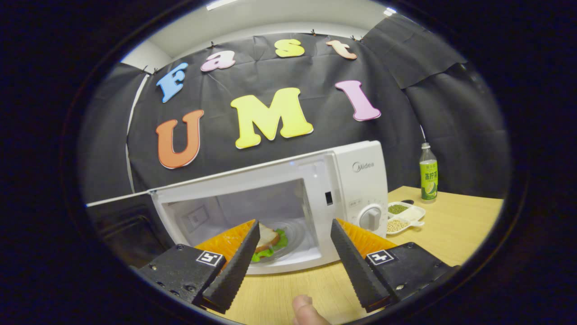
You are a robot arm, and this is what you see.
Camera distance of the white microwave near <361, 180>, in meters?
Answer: approximately 0.18 m
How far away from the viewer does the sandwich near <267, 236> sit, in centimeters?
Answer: approximately 27 cm
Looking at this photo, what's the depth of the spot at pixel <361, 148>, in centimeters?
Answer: approximately 18 cm
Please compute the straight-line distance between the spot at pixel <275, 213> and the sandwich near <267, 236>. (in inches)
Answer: approximately 7 in
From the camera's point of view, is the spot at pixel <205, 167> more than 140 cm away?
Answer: no
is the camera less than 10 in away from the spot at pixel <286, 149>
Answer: no
